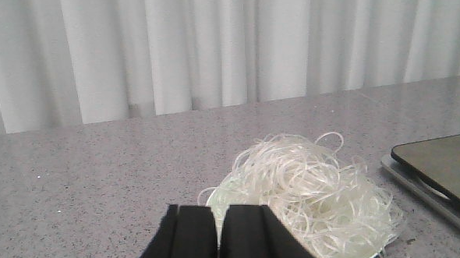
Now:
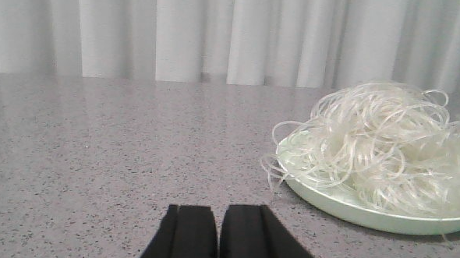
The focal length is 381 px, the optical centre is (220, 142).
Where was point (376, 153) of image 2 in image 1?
[286, 212]
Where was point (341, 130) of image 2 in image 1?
[256, 194]
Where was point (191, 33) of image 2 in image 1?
[111, 72]
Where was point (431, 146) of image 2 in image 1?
[329, 201]
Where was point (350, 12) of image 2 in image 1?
[260, 29]
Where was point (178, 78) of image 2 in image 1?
[106, 117]
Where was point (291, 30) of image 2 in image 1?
[208, 54]
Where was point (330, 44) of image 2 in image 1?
[247, 62]
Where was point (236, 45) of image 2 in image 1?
[158, 78]
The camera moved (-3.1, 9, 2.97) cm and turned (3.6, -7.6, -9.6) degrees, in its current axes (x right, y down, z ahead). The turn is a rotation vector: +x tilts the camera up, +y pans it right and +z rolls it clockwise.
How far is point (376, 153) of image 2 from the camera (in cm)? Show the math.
In image 1: (286, 212)
Lens distortion: small
Corrected for the turn = (286, 212) rotated by (-3.6, 7.6, 9.6) degrees = (325, 254)
Shift in y = 254 − 153 = 101 px
Pixels from centre = 254 − 142 = 112 px
Depth = (focal length × move down − pixels from centre × move ahead) / shift = (381 × 9 − 112 × 2.97) / 101 = (3429 − 332.64) / 101 = 3096.36 / 101 = 30.7 cm
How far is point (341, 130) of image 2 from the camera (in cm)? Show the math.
In image 1: (256, 194)
Lens distortion: small
Corrected for the turn = (256, 194) rotated by (-3.6, 7.6, 9.6) degrees = (297, 230)
Shift in y = 230 − 130 = 100 px
Pixels from centre = 230 − 142 = 88 px
Depth = (focal length × move down − pixels from centre × move ahead) / shift = (381 × 9 − 88 × 2.97) / 100 = (3429 − 261.36) / 100 = 3167.64 / 100 = 31.7 cm
